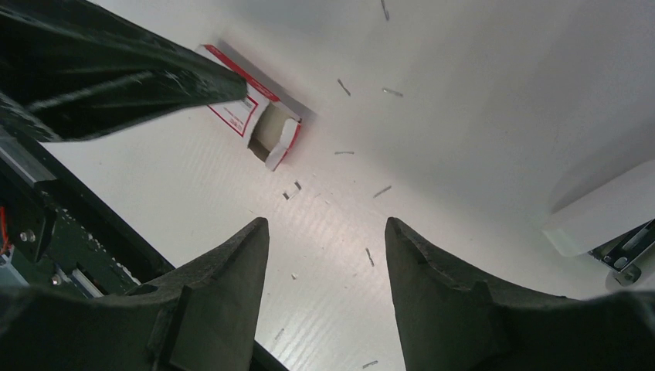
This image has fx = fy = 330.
* **the spot at pixel (83, 129) observed depth:** 0.138 m.
* **depth margin the spot at pixel (599, 273) over the spot at pixel (174, 62):** 0.039 m.
* **the spot at pixel (521, 124) camera range:** 0.168 m.
* **deeper of the spot at pixel (103, 192) and the spot at pixel (380, 321):** The spot at pixel (103, 192).
* **dist the spot at pixel (361, 243) to the spot at pixel (103, 192):** 0.250 m.
* **estimated depth of the spot at pixel (361, 243):** 0.212 m.
* **3D dist the spot at pixel (83, 129) to the spot at pixel (599, 273):** 0.249 m.
